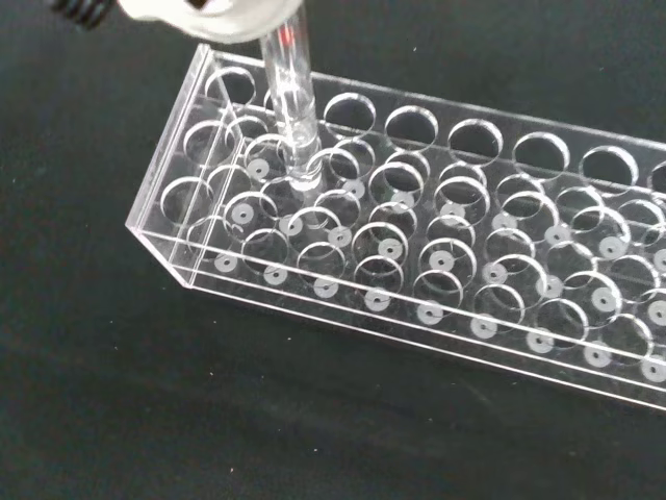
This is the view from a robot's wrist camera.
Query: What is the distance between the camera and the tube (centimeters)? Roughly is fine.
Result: It's about 23 cm away.
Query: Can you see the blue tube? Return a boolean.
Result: false
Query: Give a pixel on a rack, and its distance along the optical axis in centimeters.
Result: (437, 272), 28 cm
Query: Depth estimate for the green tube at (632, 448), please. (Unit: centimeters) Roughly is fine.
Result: I'd need a view that shows the green tube, and this one doesn't.
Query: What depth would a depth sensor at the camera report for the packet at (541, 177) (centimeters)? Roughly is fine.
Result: I don't see any packet in this image.
